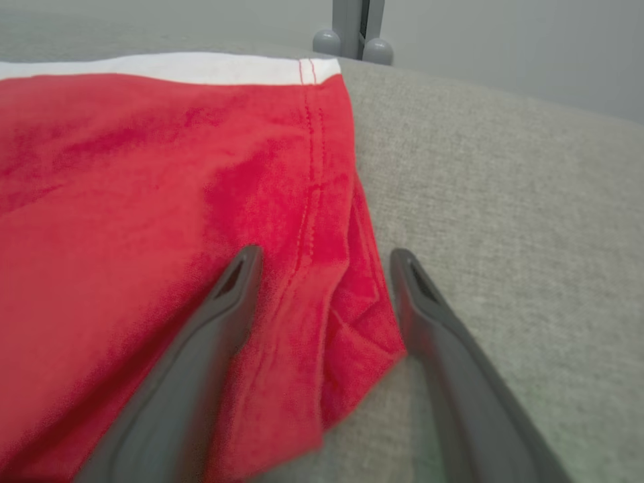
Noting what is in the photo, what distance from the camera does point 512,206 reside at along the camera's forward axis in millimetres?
118

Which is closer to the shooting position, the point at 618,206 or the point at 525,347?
the point at 525,347

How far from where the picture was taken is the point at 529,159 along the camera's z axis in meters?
0.14

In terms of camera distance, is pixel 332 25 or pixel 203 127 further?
pixel 332 25

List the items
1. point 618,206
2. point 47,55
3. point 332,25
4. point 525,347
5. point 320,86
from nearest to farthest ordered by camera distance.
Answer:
point 525,347 → point 618,206 → point 320,86 → point 47,55 → point 332,25

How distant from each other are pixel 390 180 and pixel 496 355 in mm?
70

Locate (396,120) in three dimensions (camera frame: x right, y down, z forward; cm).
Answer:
(3.4, -5.6, 15.1)

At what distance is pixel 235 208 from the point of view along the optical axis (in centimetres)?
11.3

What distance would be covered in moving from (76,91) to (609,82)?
51.0 centimetres

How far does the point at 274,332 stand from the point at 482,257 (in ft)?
0.23

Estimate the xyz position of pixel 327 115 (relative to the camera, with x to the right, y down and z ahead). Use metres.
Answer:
(0.002, -0.056, 0.144)

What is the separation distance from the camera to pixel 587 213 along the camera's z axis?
0.12 metres

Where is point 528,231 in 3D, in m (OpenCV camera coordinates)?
(0.071, -0.003, 0.111)

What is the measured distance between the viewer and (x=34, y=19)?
20.9cm

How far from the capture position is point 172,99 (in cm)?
14.2

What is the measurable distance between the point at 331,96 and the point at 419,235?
83mm

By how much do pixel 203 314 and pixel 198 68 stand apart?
5.64 inches

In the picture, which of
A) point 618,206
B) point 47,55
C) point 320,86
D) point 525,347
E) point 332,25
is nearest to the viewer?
point 525,347

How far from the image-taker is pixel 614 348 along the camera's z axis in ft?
0.29

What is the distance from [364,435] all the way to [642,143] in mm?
188

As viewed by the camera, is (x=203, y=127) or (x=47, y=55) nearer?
(x=203, y=127)

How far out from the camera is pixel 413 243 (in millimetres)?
108

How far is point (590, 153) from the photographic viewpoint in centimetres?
14.1
